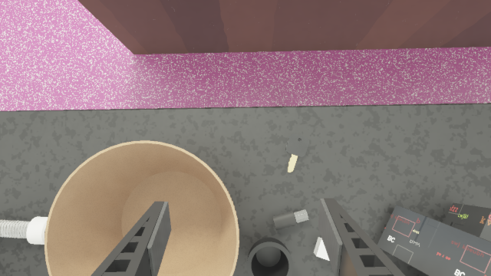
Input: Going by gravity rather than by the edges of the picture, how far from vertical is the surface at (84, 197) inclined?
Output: 11°
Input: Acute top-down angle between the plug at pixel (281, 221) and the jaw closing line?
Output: 15°
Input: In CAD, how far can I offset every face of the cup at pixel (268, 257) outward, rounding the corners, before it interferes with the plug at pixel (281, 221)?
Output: 9 mm
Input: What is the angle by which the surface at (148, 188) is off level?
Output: 0°
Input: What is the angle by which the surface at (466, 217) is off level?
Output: 90°
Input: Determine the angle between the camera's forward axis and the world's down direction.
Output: 6°
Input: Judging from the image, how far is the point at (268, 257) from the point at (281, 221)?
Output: 45 mm
